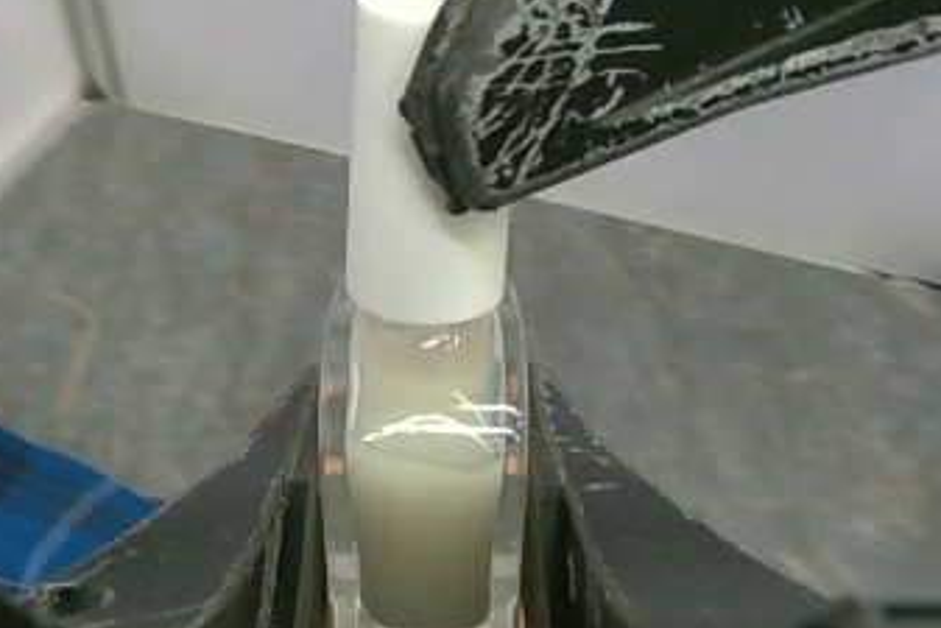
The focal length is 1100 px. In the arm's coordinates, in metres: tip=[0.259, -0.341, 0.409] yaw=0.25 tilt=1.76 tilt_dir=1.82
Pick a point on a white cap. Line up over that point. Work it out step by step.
White cap: at (423, 266)
Going straight down, the gripper lands at: (431, 392)
Offset right in the picture ≈ 0.001 m
Offset up in the picture ≈ -0.023 m (as if seen from straight overhead; perspective puts the point's pixel above the landing spot)
Picture right, in the arm's axes = (cos(yaw), sin(yaw)) = (cos(0.25), sin(0.25)) = (0.969, 0.247)
Picture up, in the arm's axes = (-sin(yaw), cos(yaw)) = (-0.247, 0.969)
Move = offset right * picture right + offset up * picture up = 0.001 * (0.969, 0.247) + (-0.023) * (-0.247, 0.969) = (0.007, -0.022) m
New position = tip + move = (0.259, -0.341) + (0.007, -0.022) = (0.266, -0.363) m
Distance to move = sqrt(0.007^2 + (-0.022)^2) = 0.023 m
Lined up to begin with (within 0.02 m)? 0.023 >= 0.02, so no
